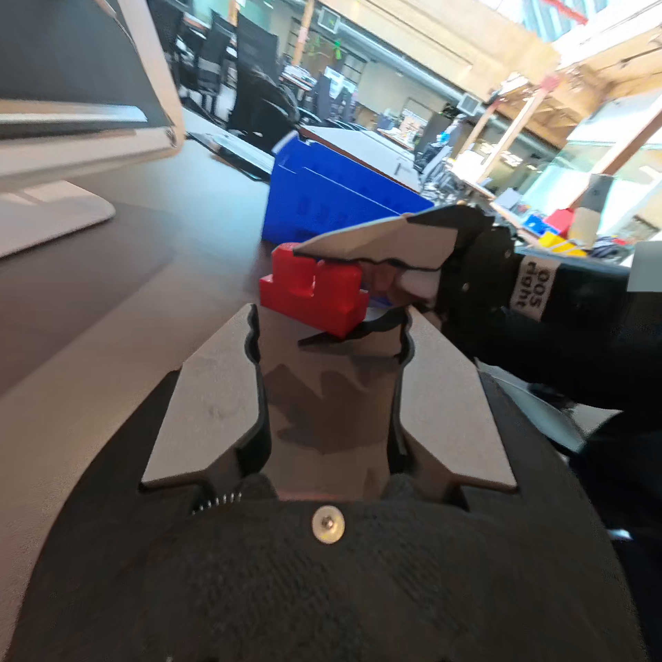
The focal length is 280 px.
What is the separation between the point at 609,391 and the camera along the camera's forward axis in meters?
0.32

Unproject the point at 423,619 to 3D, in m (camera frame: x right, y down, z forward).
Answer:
(0.013, 0.041, 0.040)

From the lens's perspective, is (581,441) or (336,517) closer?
(336,517)

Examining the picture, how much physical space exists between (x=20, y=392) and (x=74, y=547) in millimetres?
147

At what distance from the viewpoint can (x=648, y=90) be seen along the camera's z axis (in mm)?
4448

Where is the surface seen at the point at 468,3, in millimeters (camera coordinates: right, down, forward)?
(2328, -5547, 4706)

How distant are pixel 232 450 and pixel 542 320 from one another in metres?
0.20

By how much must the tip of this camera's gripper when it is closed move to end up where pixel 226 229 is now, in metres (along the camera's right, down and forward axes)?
(-0.129, -0.111, 0.192)

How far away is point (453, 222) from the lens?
0.544 ft

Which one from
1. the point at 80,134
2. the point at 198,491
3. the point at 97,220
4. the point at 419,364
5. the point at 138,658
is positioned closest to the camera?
the point at 138,658

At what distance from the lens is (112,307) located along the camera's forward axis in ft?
0.66

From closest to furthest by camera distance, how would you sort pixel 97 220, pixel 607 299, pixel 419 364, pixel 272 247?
pixel 419 364 < pixel 607 299 < pixel 97 220 < pixel 272 247

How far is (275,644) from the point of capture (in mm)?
38

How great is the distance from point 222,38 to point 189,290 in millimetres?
3861

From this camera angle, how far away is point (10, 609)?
9.8 cm

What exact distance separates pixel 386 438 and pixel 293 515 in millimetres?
183

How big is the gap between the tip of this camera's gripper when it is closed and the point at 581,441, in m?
0.55

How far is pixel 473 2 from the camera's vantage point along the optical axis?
4683 millimetres

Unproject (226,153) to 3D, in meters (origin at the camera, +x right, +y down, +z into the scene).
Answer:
(-0.205, -0.345, 0.542)

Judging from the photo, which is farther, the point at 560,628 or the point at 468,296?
the point at 468,296

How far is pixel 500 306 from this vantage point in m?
0.21

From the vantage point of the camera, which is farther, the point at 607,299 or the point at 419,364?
the point at 607,299

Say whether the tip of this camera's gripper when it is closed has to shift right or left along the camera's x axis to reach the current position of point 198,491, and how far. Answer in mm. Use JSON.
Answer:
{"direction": "left", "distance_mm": 27}

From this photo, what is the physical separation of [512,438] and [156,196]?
1.345ft

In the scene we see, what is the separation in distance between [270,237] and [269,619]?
0.37 metres

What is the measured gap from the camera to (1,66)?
136mm

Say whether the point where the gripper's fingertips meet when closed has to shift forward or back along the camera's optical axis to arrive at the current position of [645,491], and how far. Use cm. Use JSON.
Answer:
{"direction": "forward", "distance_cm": 12.4}
